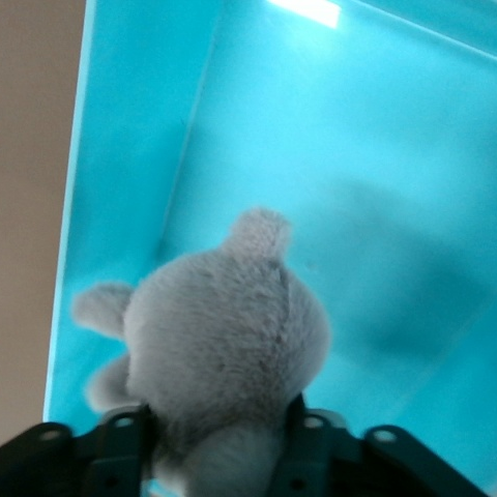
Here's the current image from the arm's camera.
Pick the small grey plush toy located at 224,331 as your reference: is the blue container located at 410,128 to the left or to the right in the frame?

Right

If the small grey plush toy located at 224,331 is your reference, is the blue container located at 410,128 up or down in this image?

Up

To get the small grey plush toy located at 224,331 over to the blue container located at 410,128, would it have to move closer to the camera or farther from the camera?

Farther

